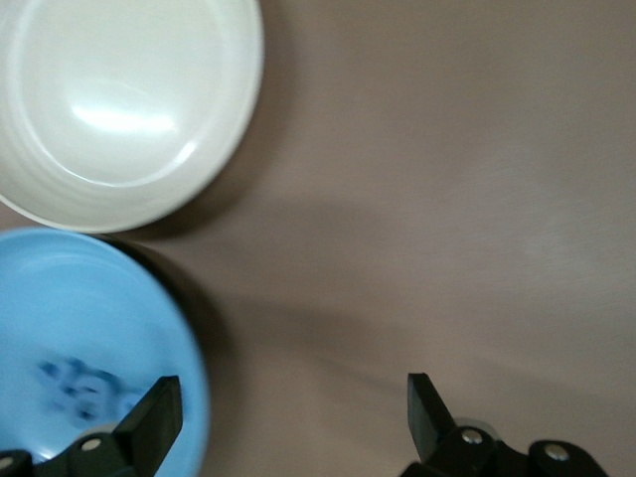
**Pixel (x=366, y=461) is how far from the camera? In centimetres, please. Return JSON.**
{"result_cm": 22.3}

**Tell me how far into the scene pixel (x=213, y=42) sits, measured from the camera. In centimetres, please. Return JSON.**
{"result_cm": 22.2}

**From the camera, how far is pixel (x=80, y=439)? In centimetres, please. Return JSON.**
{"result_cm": 10.4}

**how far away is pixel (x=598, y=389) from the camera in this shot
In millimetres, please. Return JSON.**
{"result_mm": 206}

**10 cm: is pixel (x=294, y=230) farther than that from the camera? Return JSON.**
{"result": true}

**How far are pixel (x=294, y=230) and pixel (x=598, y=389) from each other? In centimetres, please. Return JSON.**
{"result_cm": 18.7}

